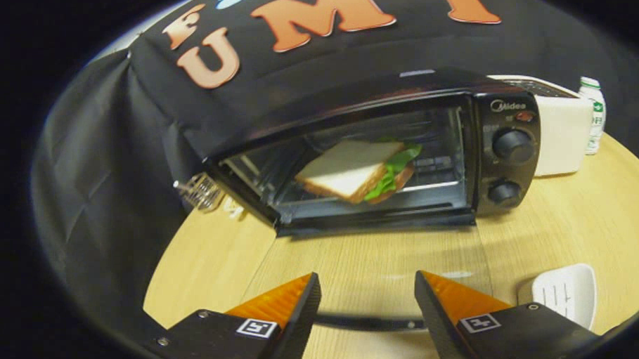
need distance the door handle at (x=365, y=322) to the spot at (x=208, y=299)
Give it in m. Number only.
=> 0.308
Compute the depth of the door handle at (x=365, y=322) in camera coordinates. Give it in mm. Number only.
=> 208
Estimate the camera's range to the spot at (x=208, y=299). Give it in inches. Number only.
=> 13.5
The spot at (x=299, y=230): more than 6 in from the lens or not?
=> yes
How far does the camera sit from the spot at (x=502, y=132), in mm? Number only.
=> 137
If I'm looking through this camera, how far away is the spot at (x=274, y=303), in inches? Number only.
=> 4.0
